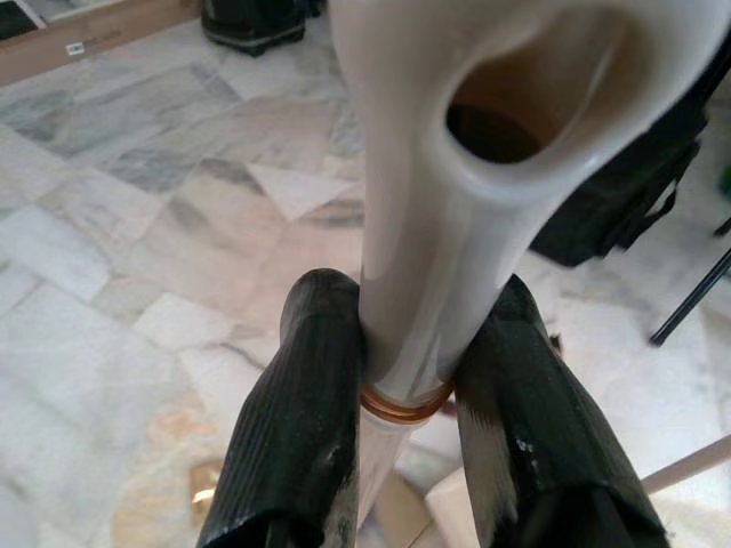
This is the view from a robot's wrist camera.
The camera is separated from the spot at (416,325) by 7.4 centimetres.
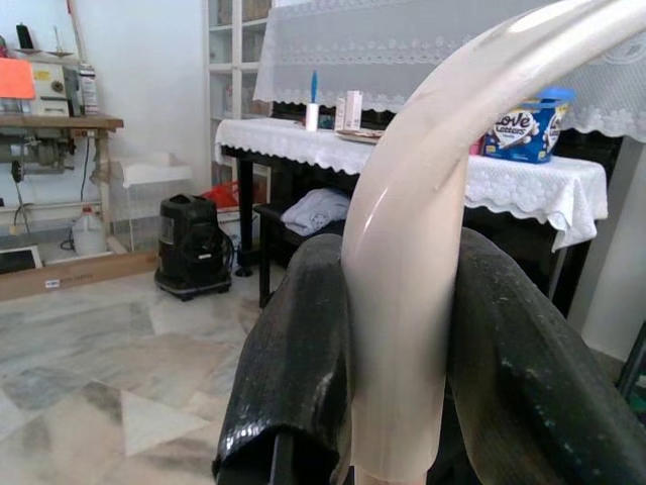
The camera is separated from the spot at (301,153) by 142.0 centimetres.
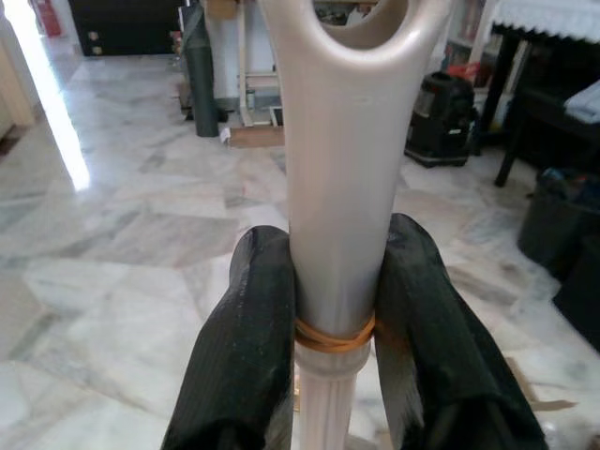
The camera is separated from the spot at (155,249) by 126.7 centimetres.
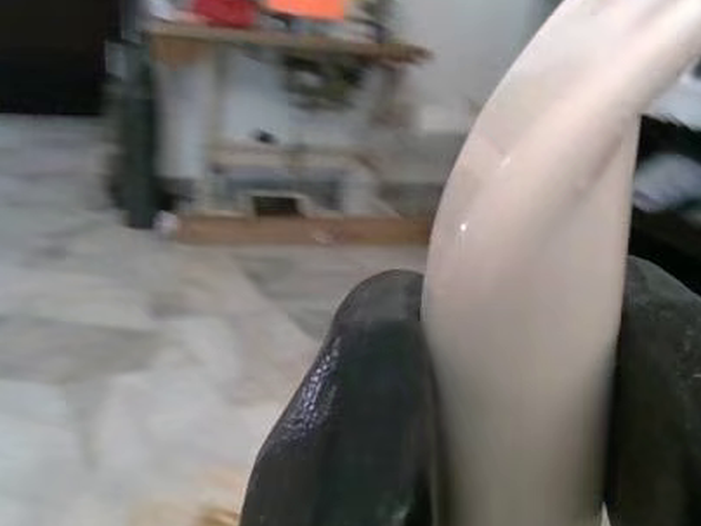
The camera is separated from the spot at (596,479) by 7.6 centimetres.
